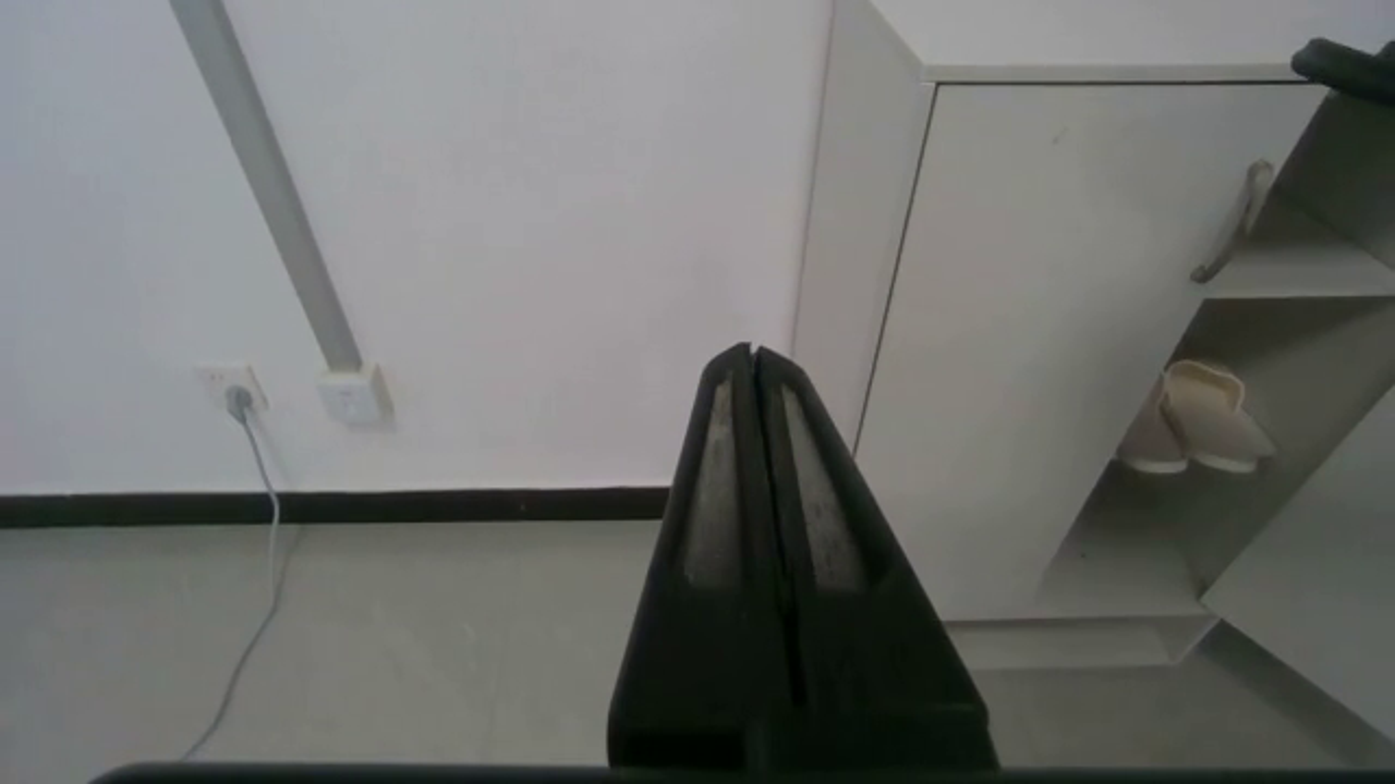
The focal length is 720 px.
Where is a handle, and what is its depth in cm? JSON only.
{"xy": [1252, 199], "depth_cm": 42.2}
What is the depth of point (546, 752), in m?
0.766
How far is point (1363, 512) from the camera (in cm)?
60.7
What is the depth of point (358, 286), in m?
0.741
